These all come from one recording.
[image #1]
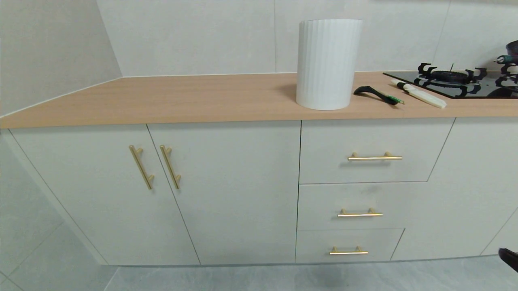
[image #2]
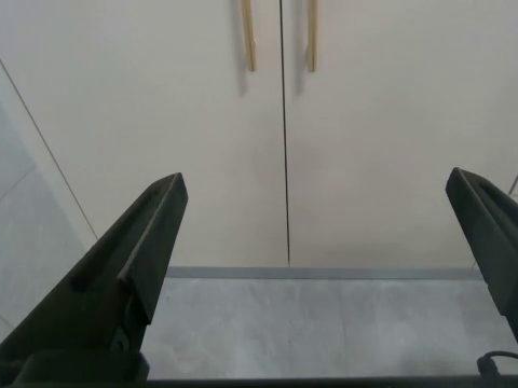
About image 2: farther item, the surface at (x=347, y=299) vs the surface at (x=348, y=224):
the surface at (x=347, y=299)
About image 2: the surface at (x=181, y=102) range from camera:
0.490 m
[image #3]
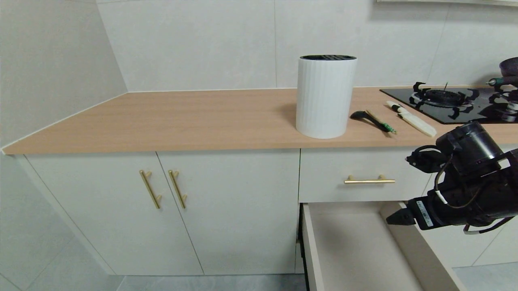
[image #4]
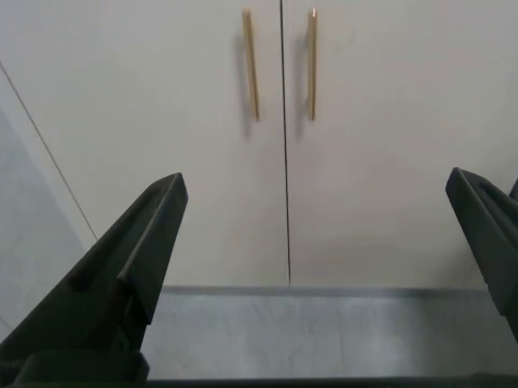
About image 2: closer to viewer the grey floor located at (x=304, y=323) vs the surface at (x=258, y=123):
the surface at (x=258, y=123)
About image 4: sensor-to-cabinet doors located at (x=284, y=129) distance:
0.502 m
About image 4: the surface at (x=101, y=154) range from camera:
0.556 m
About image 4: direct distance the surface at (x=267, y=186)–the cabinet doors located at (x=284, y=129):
0.110 m
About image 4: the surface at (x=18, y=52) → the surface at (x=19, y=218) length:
0.250 m
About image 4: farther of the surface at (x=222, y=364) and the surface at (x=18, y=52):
the surface at (x=222, y=364)
